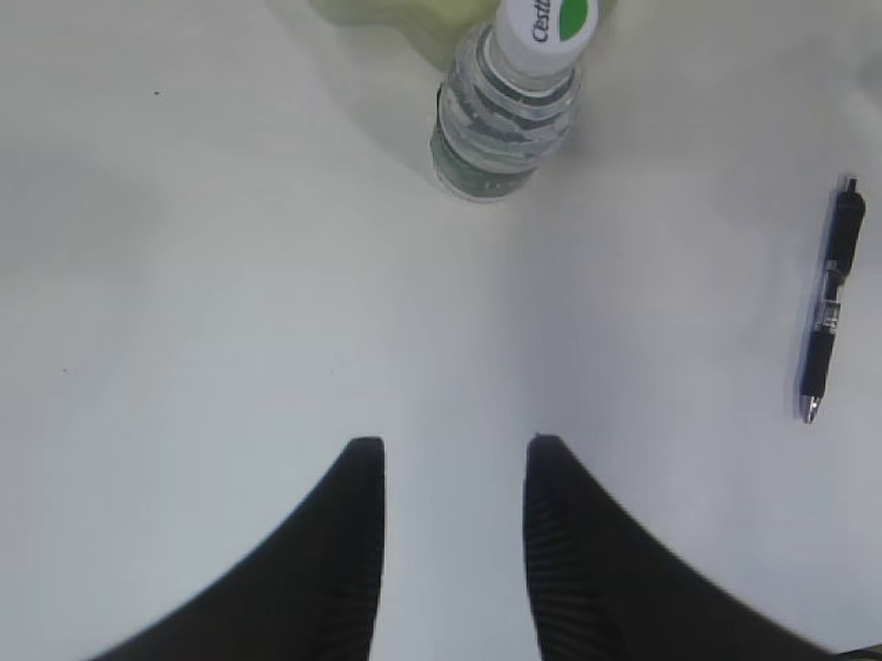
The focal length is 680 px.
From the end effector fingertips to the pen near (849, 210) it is 0.383 m.
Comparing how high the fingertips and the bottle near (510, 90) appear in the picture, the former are lower.
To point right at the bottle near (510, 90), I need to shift 0.022 m to the right and 0.061 m up.
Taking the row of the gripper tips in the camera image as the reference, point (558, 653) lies below it.
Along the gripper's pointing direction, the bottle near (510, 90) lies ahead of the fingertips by 0.168 m.
